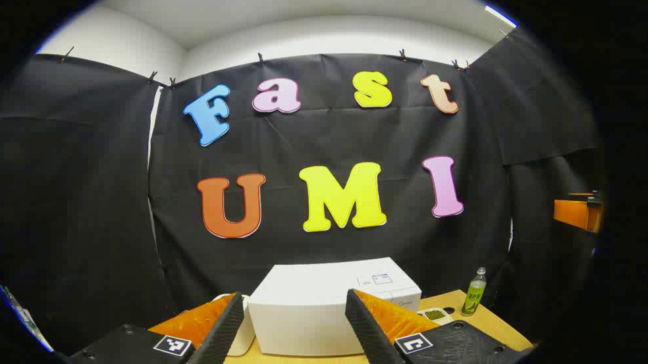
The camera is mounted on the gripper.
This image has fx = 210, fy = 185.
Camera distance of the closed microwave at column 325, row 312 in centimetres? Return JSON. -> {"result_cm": 35.4}
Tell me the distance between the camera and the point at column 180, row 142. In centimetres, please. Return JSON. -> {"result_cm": 78.3}
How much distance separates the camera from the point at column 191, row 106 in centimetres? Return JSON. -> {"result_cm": 81.4}
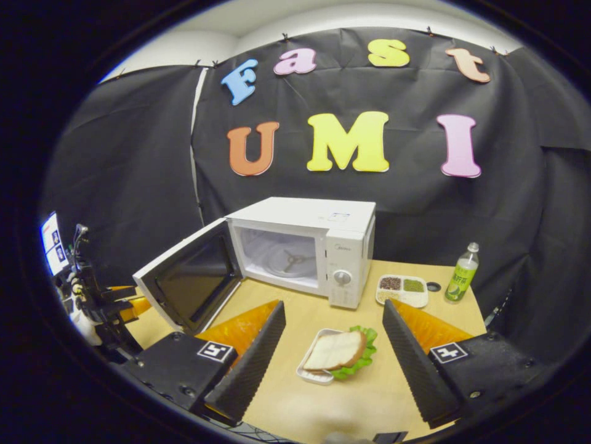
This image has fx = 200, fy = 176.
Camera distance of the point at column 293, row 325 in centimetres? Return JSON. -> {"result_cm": 43.5}
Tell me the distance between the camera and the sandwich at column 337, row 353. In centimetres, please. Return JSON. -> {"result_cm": 24.7}
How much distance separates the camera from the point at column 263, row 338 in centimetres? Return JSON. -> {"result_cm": 9.5}
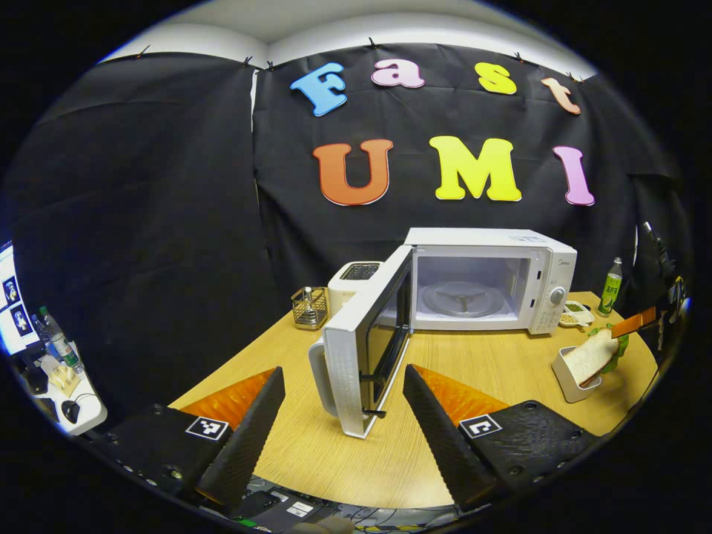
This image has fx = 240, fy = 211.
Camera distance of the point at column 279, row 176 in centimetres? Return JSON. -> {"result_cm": 83.0}
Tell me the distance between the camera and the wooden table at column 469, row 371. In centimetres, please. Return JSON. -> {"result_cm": 37.7}
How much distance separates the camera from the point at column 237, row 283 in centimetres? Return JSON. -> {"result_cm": 80.6}
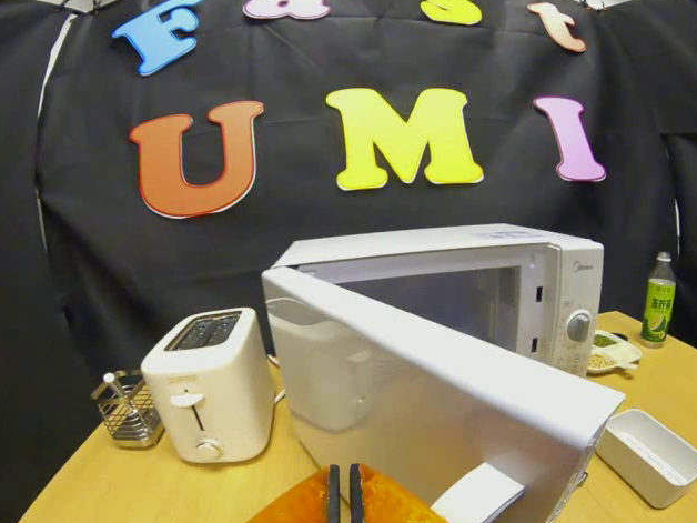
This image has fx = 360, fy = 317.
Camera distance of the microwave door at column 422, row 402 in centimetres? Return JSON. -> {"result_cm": 14.3}
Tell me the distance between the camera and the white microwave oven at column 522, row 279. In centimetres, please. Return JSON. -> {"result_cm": 39.7}
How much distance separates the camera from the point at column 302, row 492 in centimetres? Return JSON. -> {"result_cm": 10.2}
